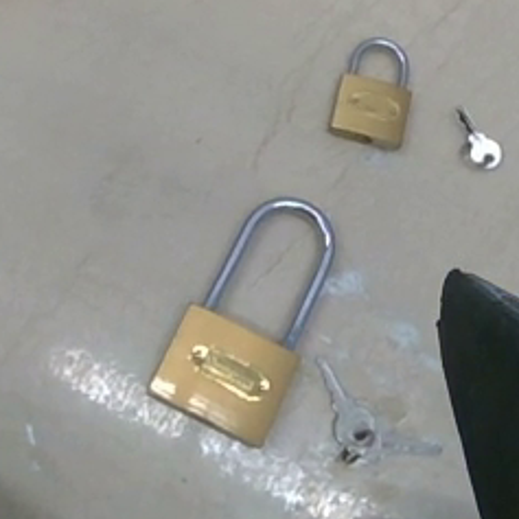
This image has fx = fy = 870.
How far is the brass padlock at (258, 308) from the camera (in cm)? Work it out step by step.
Physical span ≈ 11.5 cm
Opposite edges: (203, 421), (310, 206)
Span in pixels = √((310 - 203)² + (421 - 206)²) = 240 px
Depth = focal length · physical span / span in pixels = 870 · 11.5 / 240 = 41.7 cm
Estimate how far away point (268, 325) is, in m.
0.406
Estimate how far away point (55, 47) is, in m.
0.438
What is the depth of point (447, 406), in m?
0.402
